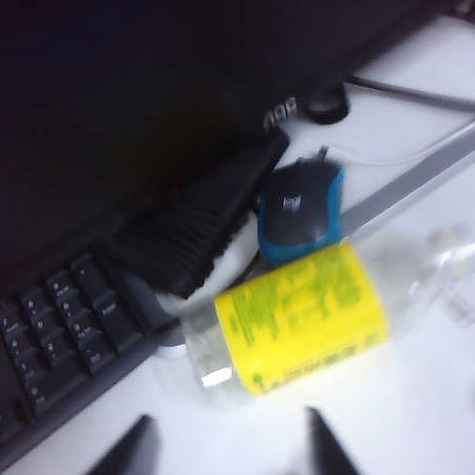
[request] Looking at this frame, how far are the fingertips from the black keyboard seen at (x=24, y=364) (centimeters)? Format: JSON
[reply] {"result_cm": 24.7}
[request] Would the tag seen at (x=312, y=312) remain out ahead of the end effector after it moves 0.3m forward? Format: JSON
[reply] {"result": false}
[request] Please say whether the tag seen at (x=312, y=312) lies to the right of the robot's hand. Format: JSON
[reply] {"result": true}
